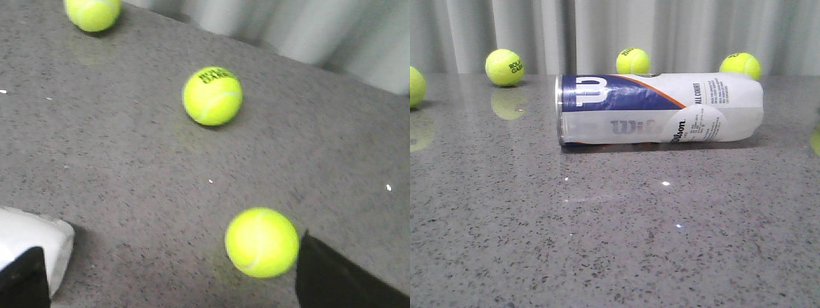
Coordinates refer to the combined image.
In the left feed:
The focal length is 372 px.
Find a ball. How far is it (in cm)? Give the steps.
Position in the image: (262, 242)
Endpoints: (261, 206), (261, 278)
Apparent size = 278 - 206 = 72 px
Real size ≈ 6.6 cm
Distance from the camera = focal length * real size / apparent size = 372 * 6.6 / 72 = 34.1 cm
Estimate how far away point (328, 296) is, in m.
0.095
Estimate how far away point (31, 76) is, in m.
0.460
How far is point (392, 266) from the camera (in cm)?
40.7
